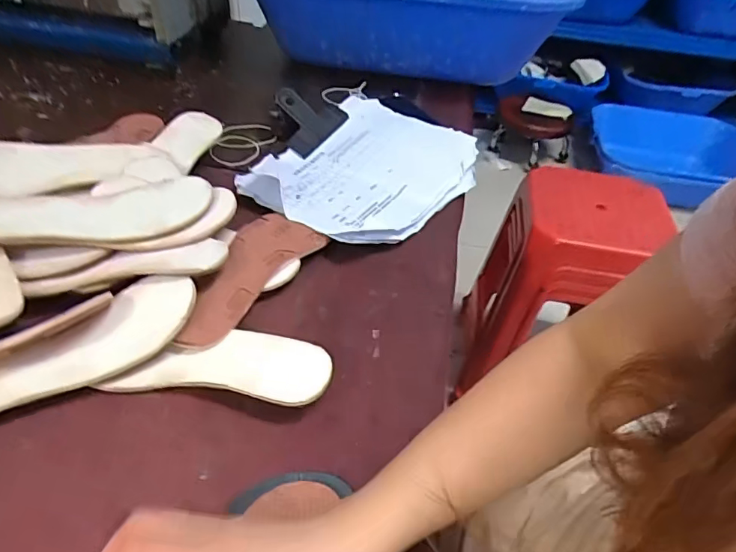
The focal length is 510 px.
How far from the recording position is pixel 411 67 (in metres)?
0.896

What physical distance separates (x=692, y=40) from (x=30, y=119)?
87.44 inches

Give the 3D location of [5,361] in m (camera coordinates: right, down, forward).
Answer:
(-0.287, 0.067, 0.400)

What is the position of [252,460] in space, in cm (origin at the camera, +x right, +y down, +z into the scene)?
(-8.7, 13.8, 38.0)

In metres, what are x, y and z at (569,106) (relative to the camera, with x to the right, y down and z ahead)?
(0.835, -0.701, 2.087)

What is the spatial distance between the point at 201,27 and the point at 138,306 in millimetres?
638

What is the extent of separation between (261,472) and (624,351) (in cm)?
26.2

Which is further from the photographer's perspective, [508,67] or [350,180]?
[508,67]

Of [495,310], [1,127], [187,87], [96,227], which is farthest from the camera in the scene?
[495,310]

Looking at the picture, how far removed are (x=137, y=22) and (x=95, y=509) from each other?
73.9cm

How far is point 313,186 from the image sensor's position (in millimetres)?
631

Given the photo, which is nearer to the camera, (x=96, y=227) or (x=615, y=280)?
(x=96, y=227)

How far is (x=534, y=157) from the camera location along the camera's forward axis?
202.0cm

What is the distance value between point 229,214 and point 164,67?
460 mm

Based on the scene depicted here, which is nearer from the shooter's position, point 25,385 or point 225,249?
point 25,385

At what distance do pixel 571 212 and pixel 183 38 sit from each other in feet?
2.419

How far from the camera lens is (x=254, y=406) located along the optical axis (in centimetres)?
40.7

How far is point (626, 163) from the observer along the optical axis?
2.017 meters

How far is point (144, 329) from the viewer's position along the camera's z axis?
427 mm

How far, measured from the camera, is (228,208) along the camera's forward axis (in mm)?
510

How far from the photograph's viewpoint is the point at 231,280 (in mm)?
474

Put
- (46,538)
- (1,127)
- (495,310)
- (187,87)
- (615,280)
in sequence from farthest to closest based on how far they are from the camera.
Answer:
(495,310) > (615,280) > (187,87) > (1,127) > (46,538)

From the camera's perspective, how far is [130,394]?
1.350 feet
